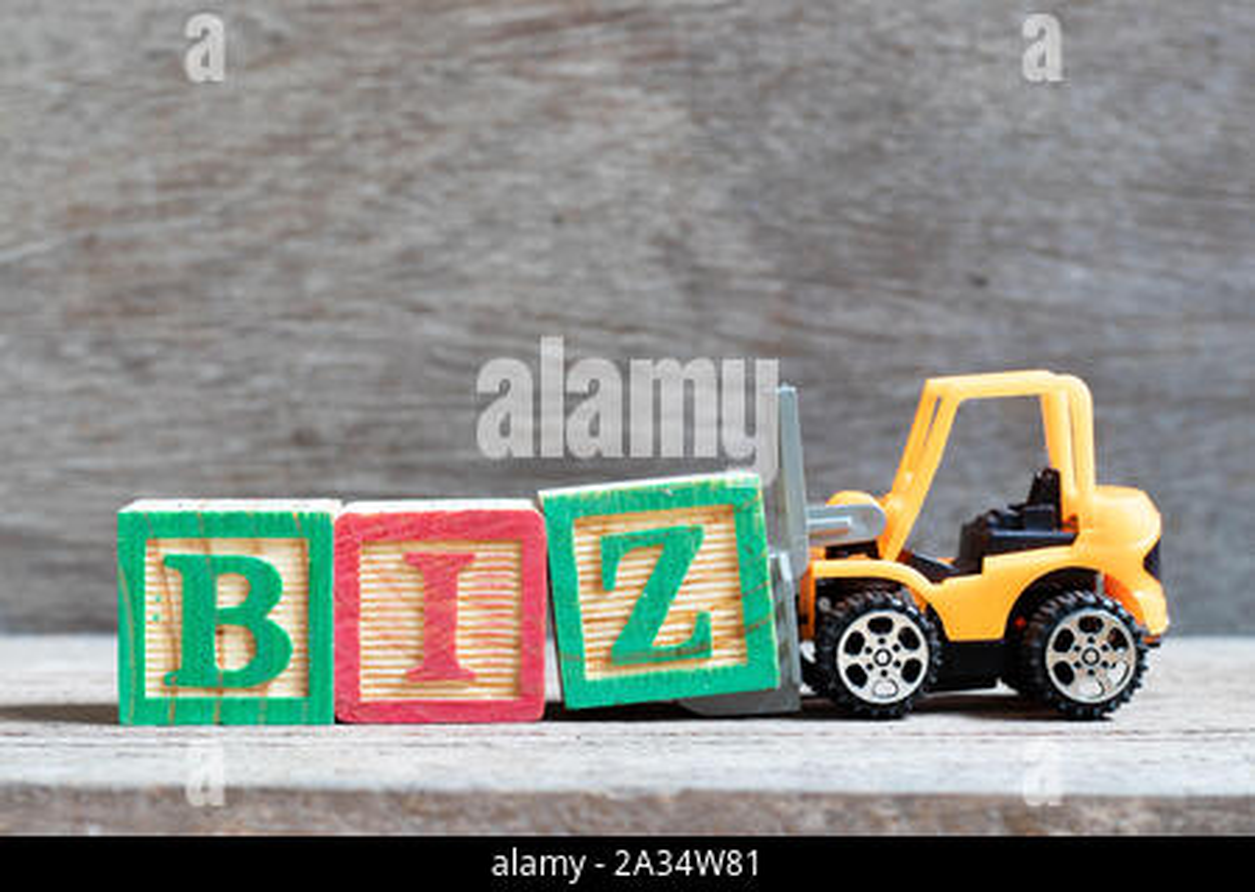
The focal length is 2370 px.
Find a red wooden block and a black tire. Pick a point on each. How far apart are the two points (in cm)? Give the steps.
Red wooden block: pixel (439, 611), depth ≈ 33.0 cm
Black tire: pixel (1083, 656), depth ≈ 33.0 cm
Gap across the image ≈ 9.0 cm
Depth gap = 33.0 - 33.0 = 0.0 cm
Straight-line distance = sqrt(gap across the image^2 + depth gap^2) = sqrt(9.0^2 + 0.0^2) = 9.0 cm
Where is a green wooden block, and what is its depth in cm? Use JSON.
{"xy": [662, 589], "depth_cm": 33.2}
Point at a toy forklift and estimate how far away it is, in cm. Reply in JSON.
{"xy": [997, 583], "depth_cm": 33.5}
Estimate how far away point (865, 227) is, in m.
0.416
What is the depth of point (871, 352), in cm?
41.7
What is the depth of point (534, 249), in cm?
41.7
